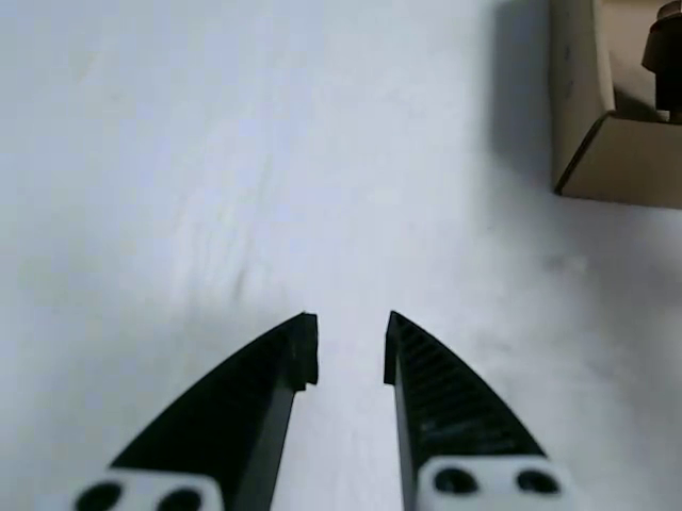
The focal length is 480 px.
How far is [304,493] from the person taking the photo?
16.0 cm

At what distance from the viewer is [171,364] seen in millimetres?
183

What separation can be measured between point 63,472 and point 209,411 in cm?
11.2

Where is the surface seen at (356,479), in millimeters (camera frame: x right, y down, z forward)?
(5, 75, 161)

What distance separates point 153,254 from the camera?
0.673 feet

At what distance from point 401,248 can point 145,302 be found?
10.7 centimetres

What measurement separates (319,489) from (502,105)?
0.616ft

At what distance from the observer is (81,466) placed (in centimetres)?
16.8

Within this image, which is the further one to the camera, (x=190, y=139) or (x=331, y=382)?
(x=190, y=139)

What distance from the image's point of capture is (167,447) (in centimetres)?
8.2

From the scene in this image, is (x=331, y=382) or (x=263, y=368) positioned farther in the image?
(x=331, y=382)

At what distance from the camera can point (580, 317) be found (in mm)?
183

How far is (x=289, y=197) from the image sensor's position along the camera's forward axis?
0.707 feet

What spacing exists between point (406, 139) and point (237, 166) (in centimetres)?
8.1

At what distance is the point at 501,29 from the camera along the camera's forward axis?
25.9 cm

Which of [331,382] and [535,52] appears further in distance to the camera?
[535,52]

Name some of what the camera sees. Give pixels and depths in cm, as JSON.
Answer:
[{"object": "cardboard box", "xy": [623, 160], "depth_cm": 18.1}]

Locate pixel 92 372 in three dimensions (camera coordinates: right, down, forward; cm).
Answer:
(-9.5, 4.4, 18.3)
